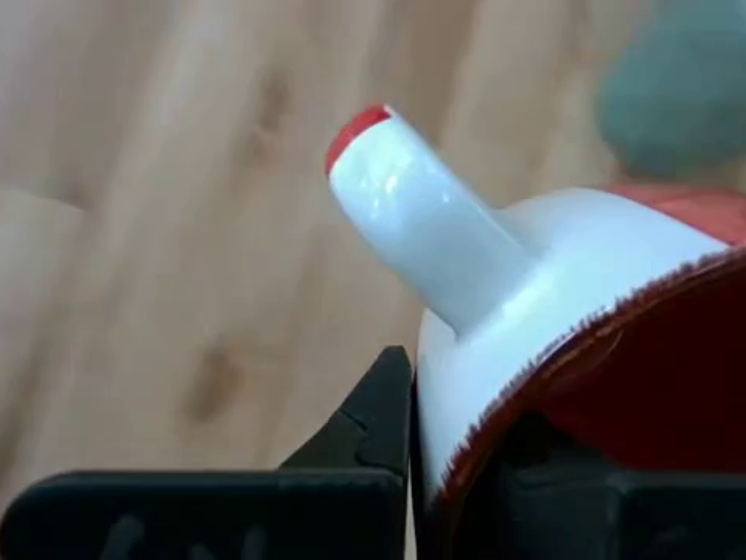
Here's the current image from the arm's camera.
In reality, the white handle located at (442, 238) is 0.6 inches wide.
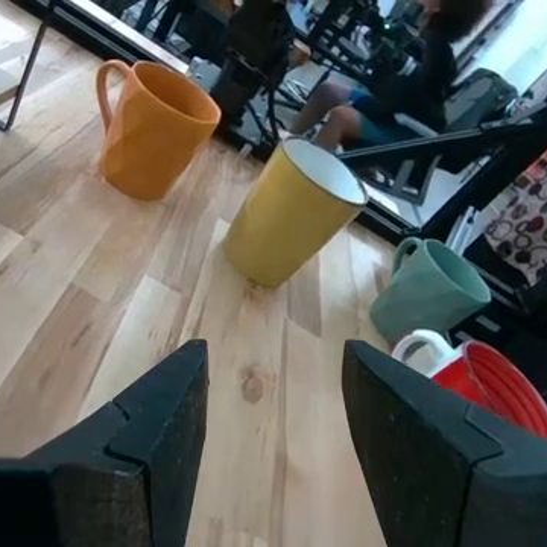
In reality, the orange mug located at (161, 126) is 4.5 inches wide.
